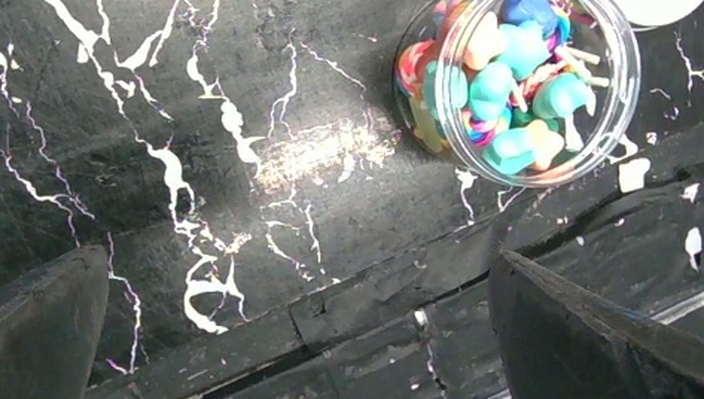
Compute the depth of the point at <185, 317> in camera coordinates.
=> 29 centimetres
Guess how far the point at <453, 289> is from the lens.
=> 34 centimetres
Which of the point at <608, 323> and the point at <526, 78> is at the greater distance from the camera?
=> The point at <526, 78>
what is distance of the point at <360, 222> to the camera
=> 31 centimetres
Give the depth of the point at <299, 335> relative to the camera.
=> 32 centimetres
